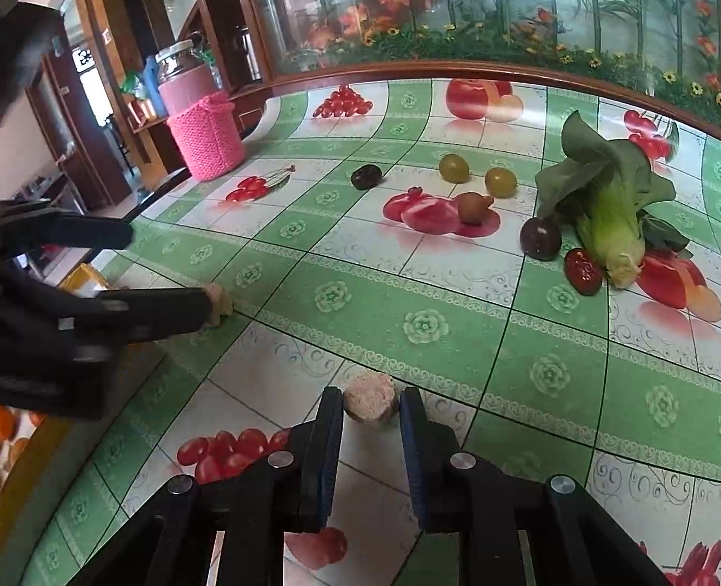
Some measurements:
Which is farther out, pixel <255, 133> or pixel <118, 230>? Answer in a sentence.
Between pixel <255, 133> and pixel <118, 230>, the greater distance from the camera belongs to pixel <255, 133>.
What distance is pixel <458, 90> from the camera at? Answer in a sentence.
The camera is separated from pixel <458, 90> by 0.317m.
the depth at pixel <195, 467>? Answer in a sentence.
In camera coordinates, pixel <195, 467> has a depth of 0.130m.
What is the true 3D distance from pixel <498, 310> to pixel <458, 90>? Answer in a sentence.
The real-world distance between pixel <498, 310> and pixel <458, 90> is approximately 0.288m.
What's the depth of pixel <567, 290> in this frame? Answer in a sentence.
In this image, the depth of pixel <567, 290> is roughly 0.164m.
